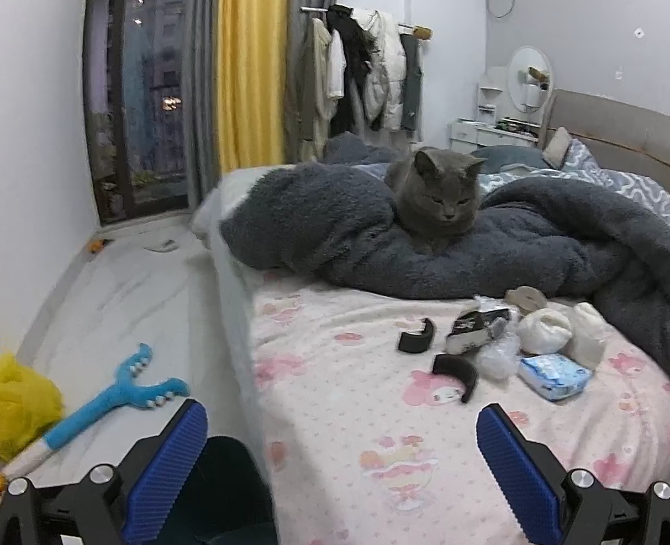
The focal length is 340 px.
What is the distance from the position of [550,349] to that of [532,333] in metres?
0.028

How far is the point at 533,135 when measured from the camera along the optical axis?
188.5cm

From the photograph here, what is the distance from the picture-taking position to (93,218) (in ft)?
6.046

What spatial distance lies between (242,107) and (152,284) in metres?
1.128

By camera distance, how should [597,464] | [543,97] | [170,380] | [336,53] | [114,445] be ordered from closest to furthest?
[597,464], [114,445], [170,380], [336,53], [543,97]

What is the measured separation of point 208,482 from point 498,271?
20.62 inches

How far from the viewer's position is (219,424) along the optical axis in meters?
0.736

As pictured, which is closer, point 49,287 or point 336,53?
point 49,287

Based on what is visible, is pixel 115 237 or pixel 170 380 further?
pixel 115 237

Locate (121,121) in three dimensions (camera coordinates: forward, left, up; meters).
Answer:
(1.790, 1.413, 1.049)

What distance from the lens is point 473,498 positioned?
0.180 metres

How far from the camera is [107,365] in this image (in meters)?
0.894

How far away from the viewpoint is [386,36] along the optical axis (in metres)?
1.763

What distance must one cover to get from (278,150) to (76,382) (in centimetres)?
165.0

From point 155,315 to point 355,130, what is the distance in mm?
1520

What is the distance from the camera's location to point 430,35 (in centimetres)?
189.3

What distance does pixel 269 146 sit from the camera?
76.60 inches

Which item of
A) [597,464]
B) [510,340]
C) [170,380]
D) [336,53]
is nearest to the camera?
[597,464]

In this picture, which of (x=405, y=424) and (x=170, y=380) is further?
(x=170, y=380)

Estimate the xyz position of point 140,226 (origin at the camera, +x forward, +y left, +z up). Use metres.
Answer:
(1.992, 1.294, 0.333)

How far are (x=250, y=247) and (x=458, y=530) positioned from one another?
0.392 metres

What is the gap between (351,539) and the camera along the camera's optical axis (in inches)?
6.78

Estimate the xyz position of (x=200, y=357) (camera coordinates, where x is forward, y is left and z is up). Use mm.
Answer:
(954, 410, -252)
